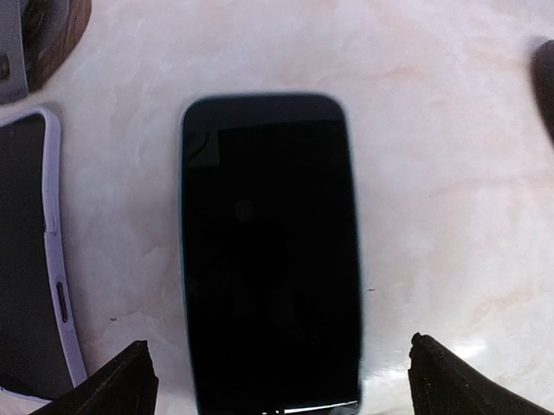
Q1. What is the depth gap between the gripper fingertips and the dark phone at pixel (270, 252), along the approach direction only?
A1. I'd say 0.04 meters.

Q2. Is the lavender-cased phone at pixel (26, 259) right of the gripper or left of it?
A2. Left, as far as I can tell.

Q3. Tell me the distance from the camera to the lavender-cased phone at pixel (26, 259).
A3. Somewhere near 0.11 meters.

